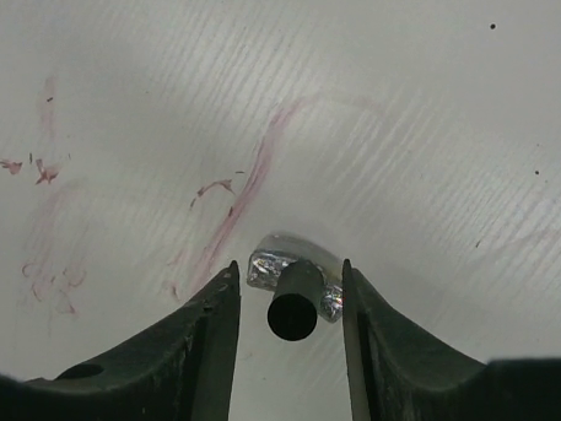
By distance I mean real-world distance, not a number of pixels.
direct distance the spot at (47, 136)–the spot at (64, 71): 2.8 centimeters.
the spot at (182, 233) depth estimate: 20.8 centimeters.
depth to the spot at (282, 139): 19.8 centimeters.
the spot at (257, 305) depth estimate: 20.9 centimeters.
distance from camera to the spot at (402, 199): 19.6 centimeters.
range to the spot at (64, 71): 20.3 centimeters.
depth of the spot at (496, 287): 19.7 centimeters.
